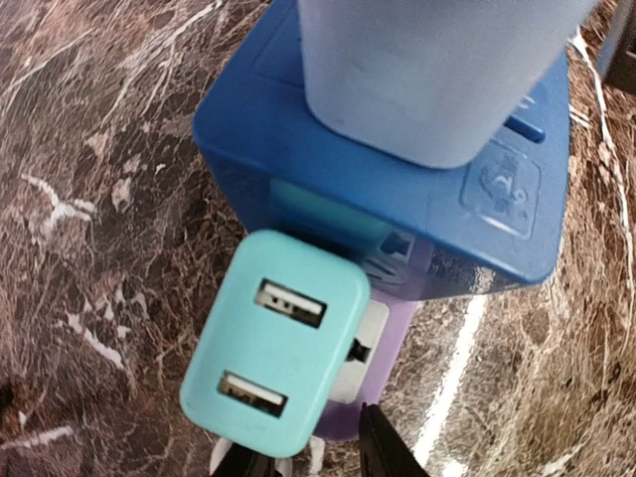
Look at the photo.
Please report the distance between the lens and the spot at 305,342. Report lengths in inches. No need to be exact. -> 2
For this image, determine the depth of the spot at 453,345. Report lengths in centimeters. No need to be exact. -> 13
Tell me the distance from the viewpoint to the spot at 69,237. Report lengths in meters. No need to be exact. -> 0.14
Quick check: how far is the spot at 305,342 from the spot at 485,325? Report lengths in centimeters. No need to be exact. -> 11
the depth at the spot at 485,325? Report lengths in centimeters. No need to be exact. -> 13
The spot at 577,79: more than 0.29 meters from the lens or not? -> no
